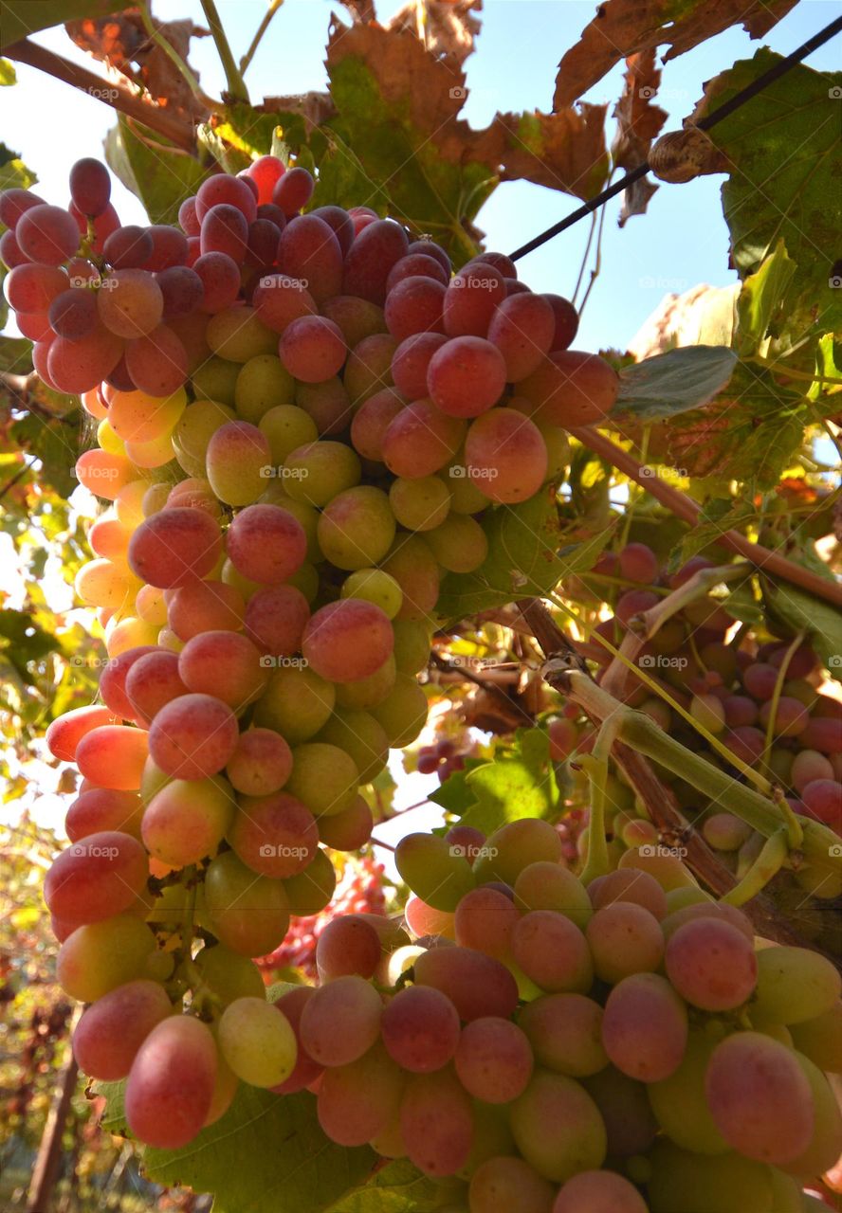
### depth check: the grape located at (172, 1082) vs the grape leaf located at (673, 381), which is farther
grape leaf

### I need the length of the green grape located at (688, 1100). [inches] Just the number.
1

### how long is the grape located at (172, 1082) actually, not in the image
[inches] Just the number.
1

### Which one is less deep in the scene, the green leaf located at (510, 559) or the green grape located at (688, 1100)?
green grape

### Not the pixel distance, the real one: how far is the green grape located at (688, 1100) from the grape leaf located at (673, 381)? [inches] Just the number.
8

